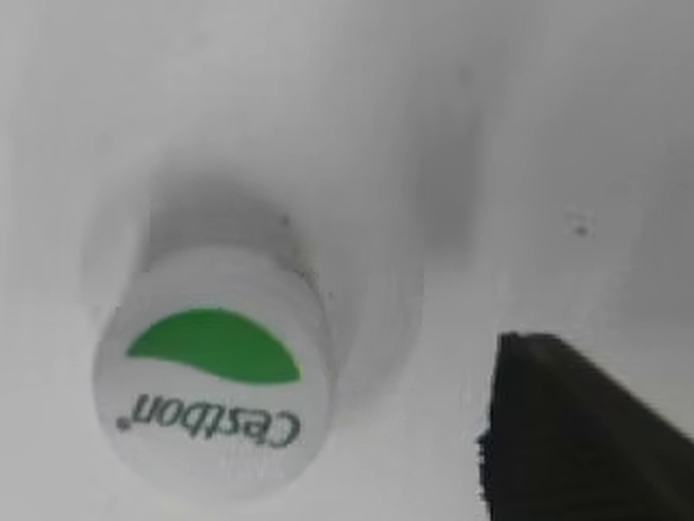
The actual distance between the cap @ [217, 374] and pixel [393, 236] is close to 0.027 meters.
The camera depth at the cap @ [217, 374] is 0.127 meters.
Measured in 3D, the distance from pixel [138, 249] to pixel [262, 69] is 0.028 meters.
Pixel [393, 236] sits 0.131 meters from the camera.
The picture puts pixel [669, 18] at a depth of 0.121 meters.
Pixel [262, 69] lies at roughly 0.123 meters from the camera.
